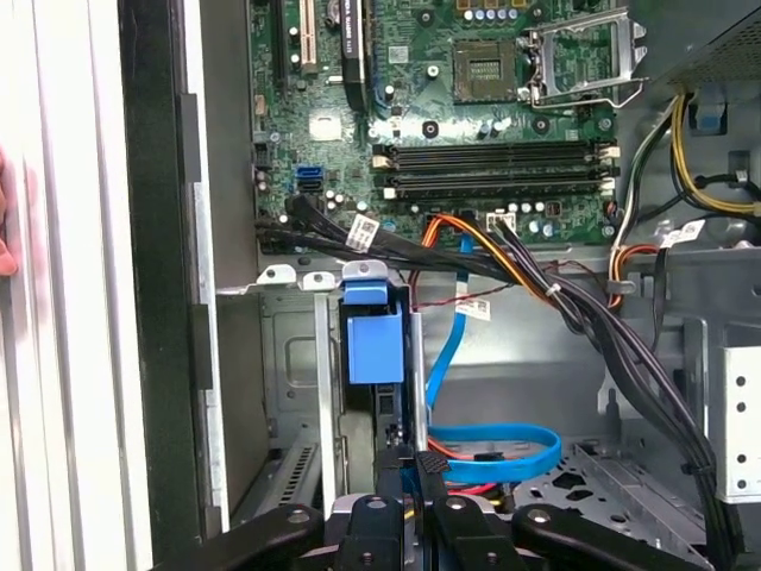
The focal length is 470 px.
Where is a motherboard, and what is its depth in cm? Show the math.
Pixel: (395, 113)
Edge pixels: (253, 123), (615, 123)
Size in the image = 615 - 253 = 362 px
Real size: about 24.5 cm
Depth = focal length * real size / size in the image = 470 * 24.5 / 362 = 31.8 cm
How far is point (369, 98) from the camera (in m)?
0.296
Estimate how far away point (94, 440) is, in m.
0.349
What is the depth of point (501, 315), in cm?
34.3
